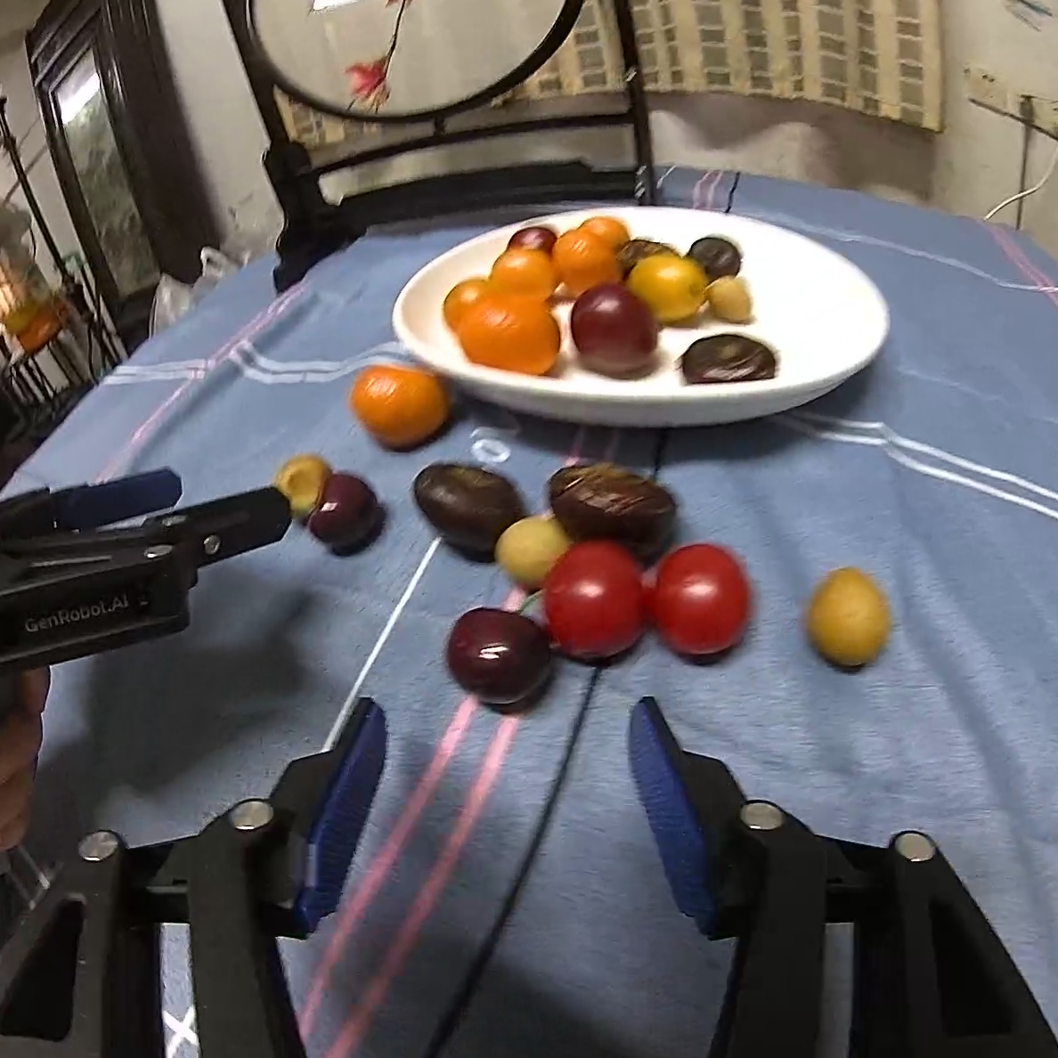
(1) How far is the stemmed dark cherry from me, looking through this camera?
Solution: ~139 mm.
(2) What would you say the width of the stemmed dark cherry is?
Solution: ~28 mm.
(3) Camera-to-white plate range?
Solution: ~231 mm.
(4) Give me the direct distance from the dark wooden screen stand near (456, 191) to the stemmed dark cherry near (499, 658).
Solution: ~444 mm.
